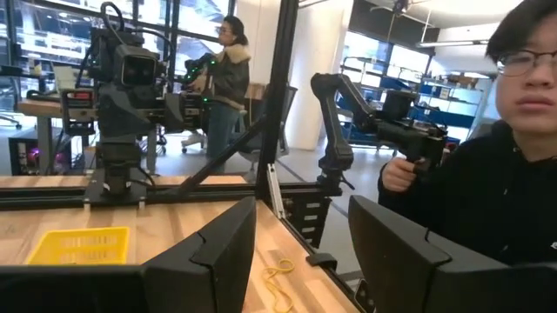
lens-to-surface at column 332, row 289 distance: 0.48 m
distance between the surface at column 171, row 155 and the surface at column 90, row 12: 1.92 m
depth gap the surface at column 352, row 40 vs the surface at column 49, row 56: 1.32 m
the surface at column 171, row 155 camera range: 3.36 m
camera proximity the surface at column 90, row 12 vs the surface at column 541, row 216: The surface at column 541, row 216
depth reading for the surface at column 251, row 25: 3.82 m
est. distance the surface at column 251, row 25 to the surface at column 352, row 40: 1.74 m
